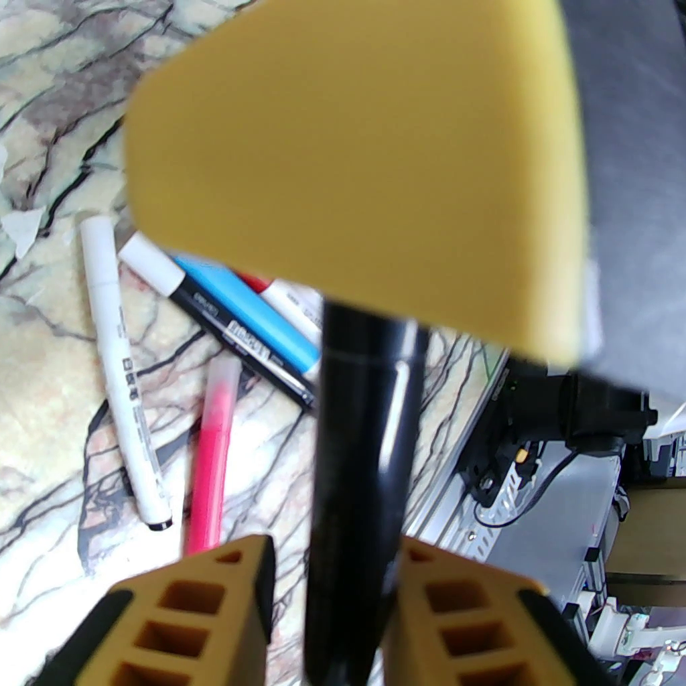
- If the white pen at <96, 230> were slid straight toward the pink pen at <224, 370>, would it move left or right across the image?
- right
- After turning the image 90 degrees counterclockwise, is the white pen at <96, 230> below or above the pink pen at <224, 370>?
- below
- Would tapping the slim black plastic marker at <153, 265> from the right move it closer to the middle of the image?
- no
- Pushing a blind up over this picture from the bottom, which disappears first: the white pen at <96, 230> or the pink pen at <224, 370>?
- the pink pen
